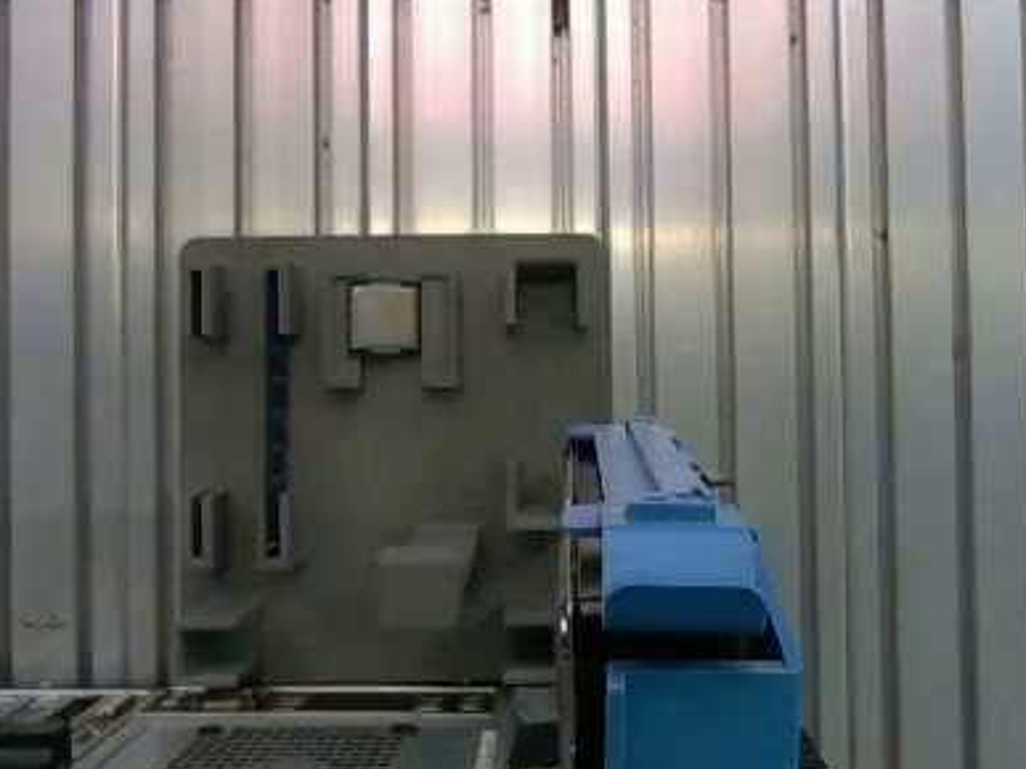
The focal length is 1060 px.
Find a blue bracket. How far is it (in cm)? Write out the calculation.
Pixel: (706, 725)
Endpoints: (605, 674), (798, 654)
Size in the image = sqrt((798 - 605)^2 + (674 - 654)^2) = 194 px
Actual size ≈ 2.1 cm
Depth = focal length * actual size / size in the image = 1060 * 2.1 / 194 = 11.5 cm
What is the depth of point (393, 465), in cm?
51.3
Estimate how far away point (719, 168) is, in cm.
53.2
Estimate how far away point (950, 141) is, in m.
0.536
